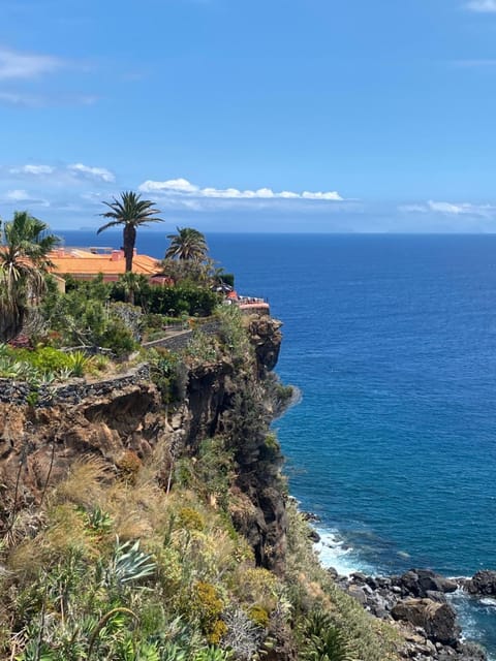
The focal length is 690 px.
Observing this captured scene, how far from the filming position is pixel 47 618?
14.4m

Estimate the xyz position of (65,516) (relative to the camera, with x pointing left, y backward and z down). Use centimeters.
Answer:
(449, -1705, 459)

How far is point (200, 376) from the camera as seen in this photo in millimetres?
29359

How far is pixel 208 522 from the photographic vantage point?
909 inches

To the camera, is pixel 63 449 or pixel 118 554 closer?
pixel 118 554

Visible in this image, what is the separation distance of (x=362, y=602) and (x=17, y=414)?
23496 mm

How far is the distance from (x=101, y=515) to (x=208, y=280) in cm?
2676

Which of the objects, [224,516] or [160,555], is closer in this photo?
[160,555]

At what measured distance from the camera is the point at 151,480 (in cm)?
2206

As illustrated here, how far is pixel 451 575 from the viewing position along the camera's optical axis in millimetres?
38969

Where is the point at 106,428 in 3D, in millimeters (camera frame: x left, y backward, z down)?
(4439, -21812, 3073)

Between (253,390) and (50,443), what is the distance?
599 inches

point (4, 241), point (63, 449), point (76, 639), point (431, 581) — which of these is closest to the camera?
point (76, 639)

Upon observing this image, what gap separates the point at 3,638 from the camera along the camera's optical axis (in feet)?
45.7

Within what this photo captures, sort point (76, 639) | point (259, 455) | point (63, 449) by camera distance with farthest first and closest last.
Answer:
point (259, 455) > point (63, 449) > point (76, 639)

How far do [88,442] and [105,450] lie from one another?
0.90 metres

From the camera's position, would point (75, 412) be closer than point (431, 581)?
Yes

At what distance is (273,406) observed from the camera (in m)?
42.6

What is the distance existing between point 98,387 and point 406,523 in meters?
28.6

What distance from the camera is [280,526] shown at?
3083 centimetres

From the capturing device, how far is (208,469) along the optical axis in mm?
27984

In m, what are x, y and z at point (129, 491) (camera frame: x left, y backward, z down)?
(3.47, -20.31, 4.71)

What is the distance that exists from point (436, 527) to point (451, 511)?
88.6 inches
